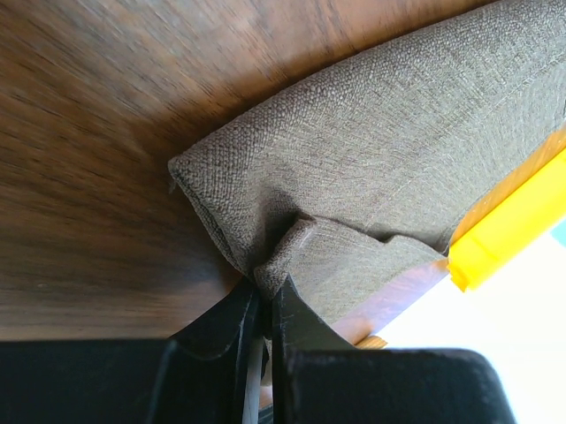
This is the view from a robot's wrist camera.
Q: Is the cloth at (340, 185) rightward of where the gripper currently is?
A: Yes
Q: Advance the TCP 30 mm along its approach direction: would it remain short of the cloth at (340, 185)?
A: No
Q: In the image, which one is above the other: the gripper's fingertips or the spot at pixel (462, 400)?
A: The gripper's fingertips
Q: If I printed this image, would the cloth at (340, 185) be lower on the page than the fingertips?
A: No
